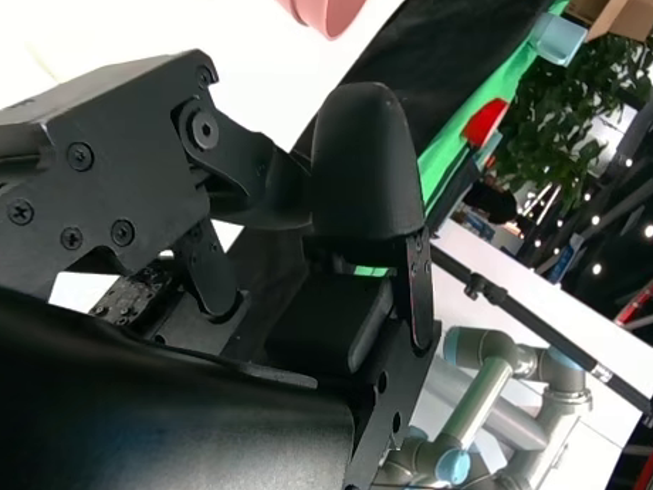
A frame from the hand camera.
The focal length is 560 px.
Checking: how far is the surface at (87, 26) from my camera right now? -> ~0.9 ft
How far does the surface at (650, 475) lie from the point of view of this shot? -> ~9.1 ft
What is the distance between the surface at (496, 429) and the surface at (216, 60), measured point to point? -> ~4.6 ft
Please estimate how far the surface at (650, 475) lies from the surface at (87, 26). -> ~11.1 ft
